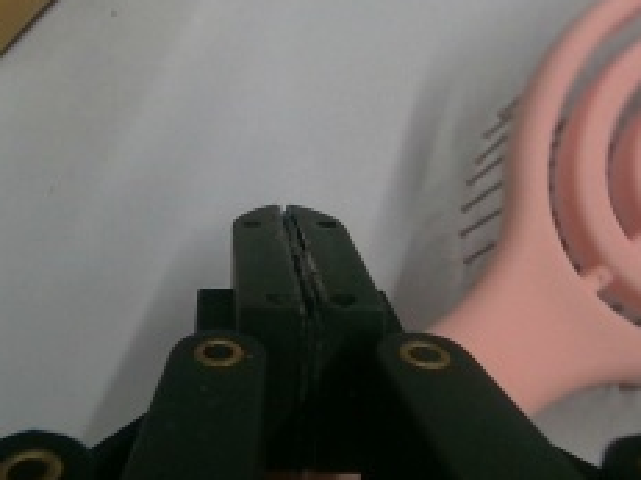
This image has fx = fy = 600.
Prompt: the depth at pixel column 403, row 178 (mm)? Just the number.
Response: 141

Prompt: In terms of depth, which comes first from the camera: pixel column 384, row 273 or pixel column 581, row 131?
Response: pixel column 581, row 131

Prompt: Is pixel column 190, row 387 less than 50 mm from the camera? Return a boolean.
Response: false

